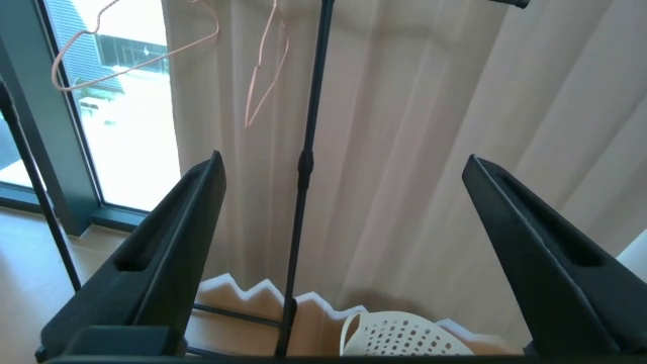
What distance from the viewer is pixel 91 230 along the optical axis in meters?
1.518

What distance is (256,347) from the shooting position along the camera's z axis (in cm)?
121.4

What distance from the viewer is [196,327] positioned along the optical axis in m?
1.240
